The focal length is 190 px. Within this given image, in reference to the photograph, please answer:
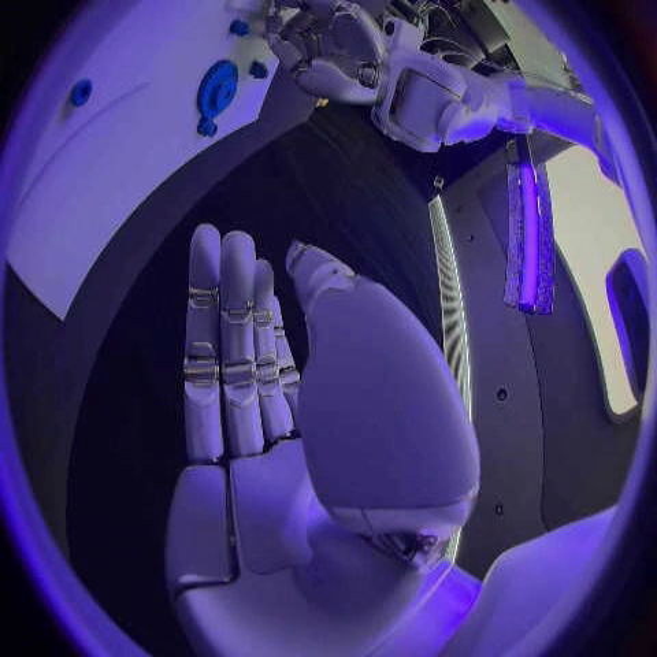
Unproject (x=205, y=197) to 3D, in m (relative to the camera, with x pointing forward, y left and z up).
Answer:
(0.289, 0.235, 0.209)

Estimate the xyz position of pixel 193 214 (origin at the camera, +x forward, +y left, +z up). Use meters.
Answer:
(0.272, 0.245, 0.173)

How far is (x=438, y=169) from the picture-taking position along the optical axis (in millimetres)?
2143

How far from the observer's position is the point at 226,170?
0.300 metres

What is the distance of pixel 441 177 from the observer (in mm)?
2202

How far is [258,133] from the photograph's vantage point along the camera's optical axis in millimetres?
313

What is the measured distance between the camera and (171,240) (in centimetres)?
24.1

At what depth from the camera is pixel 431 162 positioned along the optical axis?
2111 millimetres

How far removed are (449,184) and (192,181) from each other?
11.397 feet

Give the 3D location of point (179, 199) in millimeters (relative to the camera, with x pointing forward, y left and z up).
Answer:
(208, 223, 161)

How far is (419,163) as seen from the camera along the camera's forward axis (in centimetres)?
215.1

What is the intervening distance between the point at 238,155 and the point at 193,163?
15.8cm

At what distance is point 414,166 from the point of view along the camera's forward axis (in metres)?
2.183

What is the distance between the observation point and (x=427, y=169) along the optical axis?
2.173m
